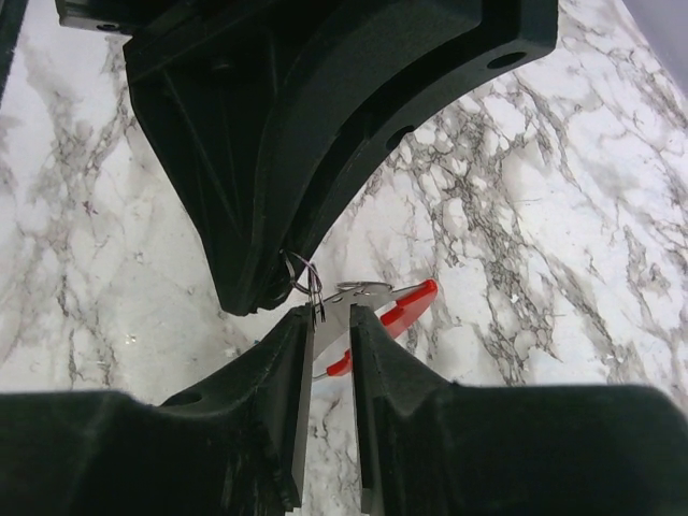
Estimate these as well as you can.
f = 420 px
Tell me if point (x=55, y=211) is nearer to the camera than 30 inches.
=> yes
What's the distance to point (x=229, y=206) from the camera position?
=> Approximately 4.7 inches.
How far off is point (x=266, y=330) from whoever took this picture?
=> Around 11.6 inches.
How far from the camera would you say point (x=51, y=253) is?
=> Maybe 11.5 inches.
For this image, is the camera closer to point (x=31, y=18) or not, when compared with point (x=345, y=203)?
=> no
